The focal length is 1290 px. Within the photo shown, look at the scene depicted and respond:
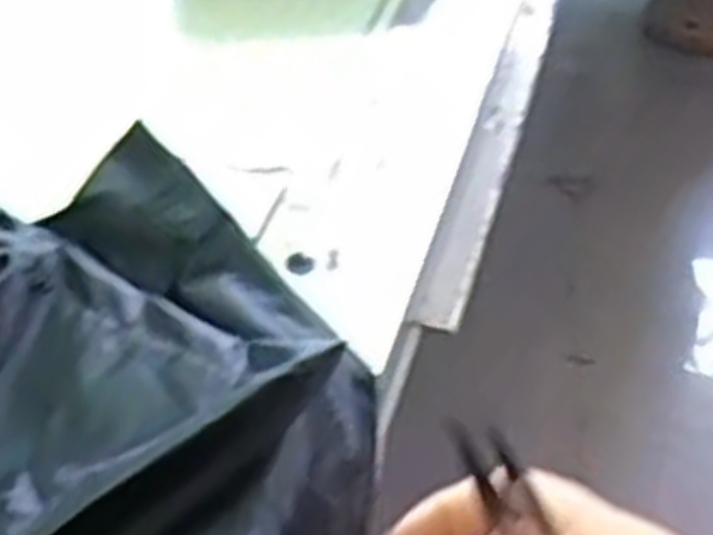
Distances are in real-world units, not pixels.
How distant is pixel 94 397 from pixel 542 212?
1492 millimetres

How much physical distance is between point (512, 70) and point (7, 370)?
0.834 feet

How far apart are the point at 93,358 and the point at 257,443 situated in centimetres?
6.3

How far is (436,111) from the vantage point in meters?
0.462

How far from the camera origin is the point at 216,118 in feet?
1.473

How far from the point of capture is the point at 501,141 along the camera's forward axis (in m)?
0.497

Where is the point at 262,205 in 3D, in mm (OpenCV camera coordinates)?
(-30, -20, 416)

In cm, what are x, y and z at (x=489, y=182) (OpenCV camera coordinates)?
(4.9, -3.1, 48.1)

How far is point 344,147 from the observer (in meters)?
0.431

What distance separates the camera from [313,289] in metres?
0.385

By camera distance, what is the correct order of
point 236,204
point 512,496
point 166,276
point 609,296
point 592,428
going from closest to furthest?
1. point 512,496
2. point 166,276
3. point 236,204
4. point 592,428
5. point 609,296

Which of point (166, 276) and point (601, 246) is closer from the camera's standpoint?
point (166, 276)

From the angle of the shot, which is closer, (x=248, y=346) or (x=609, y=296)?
(x=248, y=346)

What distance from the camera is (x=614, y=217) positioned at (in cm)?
188.4

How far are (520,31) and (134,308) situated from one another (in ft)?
0.796

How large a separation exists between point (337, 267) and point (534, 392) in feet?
3.858

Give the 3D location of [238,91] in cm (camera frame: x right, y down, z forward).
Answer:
(-4.2, -6.3, 46.1)

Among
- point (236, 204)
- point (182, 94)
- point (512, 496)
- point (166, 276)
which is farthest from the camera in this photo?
point (182, 94)

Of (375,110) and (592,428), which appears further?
(592,428)

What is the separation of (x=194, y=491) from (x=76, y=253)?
10.2cm

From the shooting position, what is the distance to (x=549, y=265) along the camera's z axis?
1757 millimetres

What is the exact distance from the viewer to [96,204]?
14.84 inches

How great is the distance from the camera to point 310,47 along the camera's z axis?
0.477 meters
